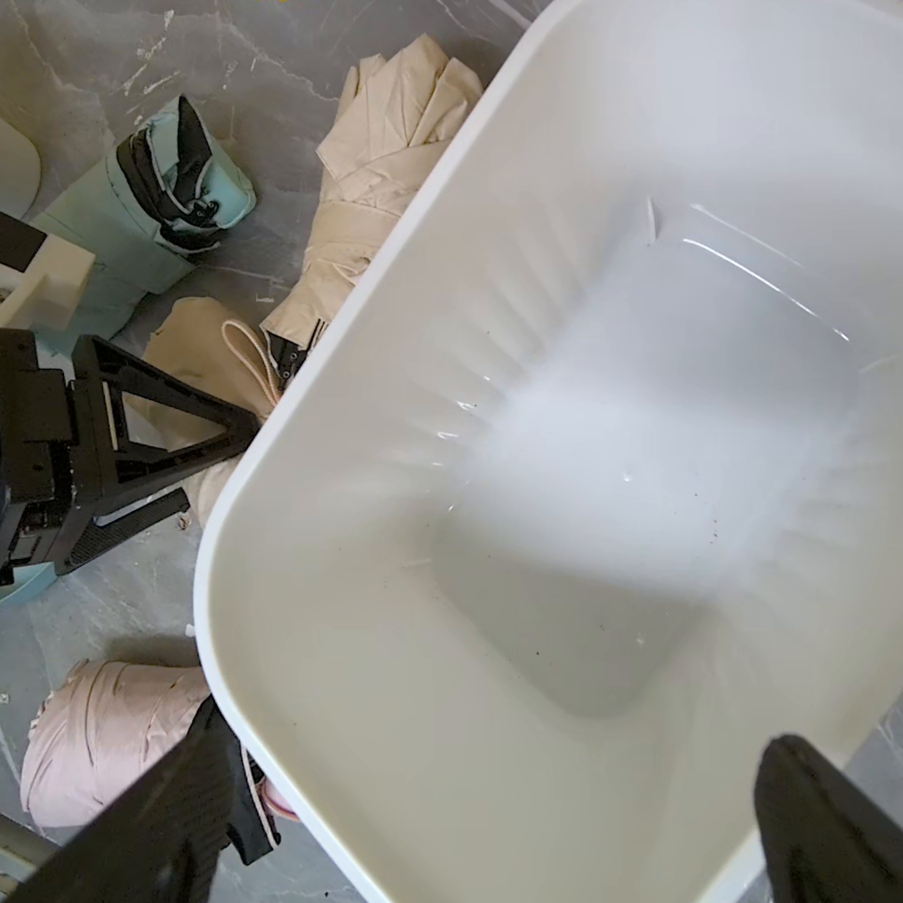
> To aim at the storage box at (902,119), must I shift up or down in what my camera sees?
Shift up.
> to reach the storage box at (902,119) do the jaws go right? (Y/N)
Y
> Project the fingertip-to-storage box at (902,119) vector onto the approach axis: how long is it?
0.121 metres more.
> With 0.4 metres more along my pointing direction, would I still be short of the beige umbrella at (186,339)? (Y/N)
N
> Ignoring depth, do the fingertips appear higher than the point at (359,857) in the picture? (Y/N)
Y.
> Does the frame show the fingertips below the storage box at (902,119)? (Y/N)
Y.
